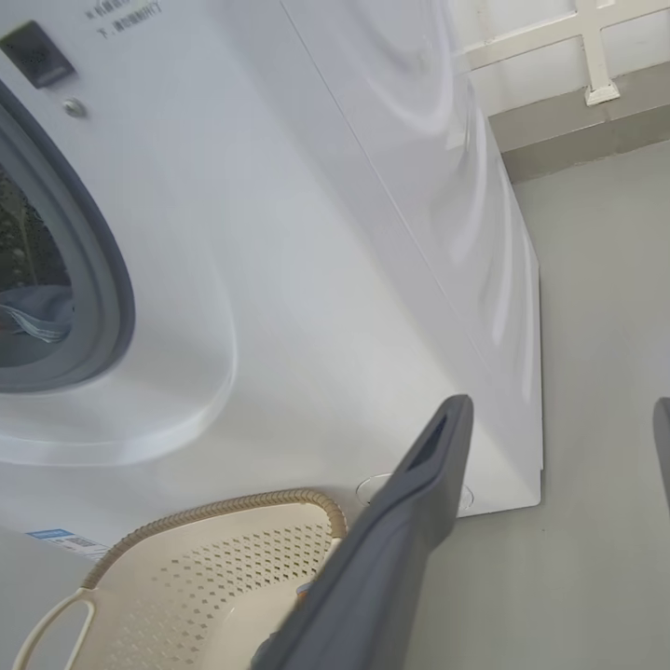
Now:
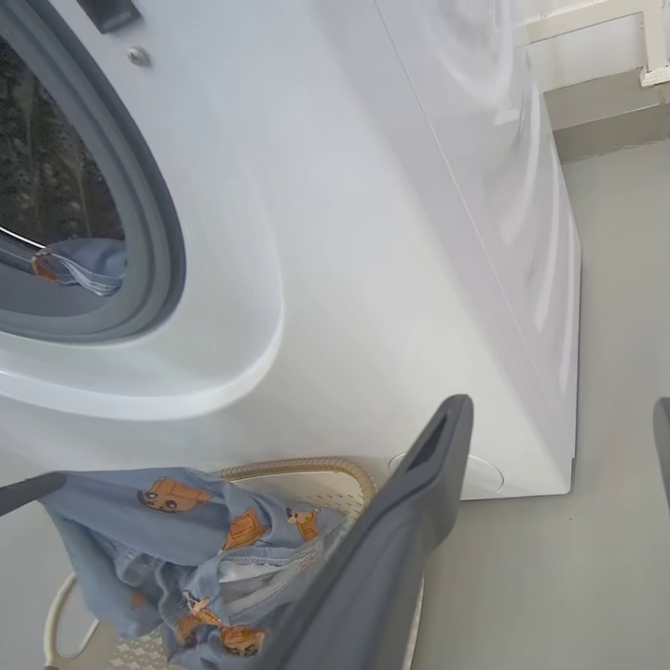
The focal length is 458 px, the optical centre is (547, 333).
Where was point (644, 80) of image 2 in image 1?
[589, 99]
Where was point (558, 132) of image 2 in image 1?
[507, 154]
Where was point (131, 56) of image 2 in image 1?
[67, 108]
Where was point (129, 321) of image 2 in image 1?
[81, 366]
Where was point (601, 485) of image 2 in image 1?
[570, 494]
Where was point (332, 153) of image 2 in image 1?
[270, 189]
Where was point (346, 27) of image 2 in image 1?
[276, 71]
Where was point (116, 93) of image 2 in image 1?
[54, 143]
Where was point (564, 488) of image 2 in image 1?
[534, 500]
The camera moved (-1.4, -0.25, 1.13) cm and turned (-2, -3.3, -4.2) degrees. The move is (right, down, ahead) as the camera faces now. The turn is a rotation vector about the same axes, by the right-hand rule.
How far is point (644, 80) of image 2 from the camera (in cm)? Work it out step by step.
In image 1: (589, 99)
Lens distortion: small
Without the rotation = (589, 99) rotated by (2, 3.3, 4.2) degrees = (635, 81)
Parallax in x = 635 − 644 = -9 px, too small to triangulate
Depth by eye ≈ 89.0 cm
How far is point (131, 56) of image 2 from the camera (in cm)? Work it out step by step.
In image 1: (67, 108)
Lens distortion: too large to triangulate
Depth by eye ≈ 18.5 cm
